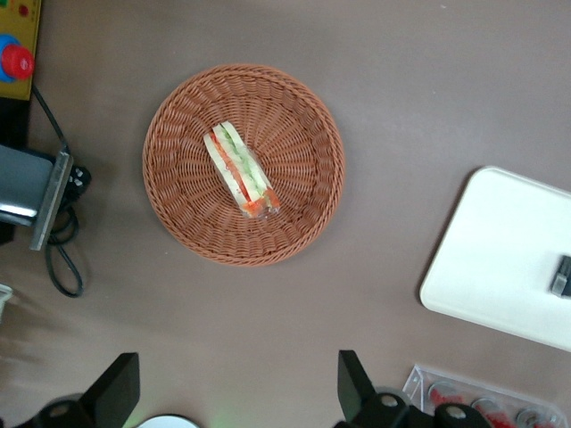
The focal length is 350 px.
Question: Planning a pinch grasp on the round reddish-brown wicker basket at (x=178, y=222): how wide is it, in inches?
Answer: 11.5in

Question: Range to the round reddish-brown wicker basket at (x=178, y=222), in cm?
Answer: 53.5cm

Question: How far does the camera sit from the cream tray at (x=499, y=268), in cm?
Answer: 60.9cm

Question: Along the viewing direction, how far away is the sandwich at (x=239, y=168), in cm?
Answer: 45.9cm

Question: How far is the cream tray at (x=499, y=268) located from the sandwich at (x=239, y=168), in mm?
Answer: 489mm

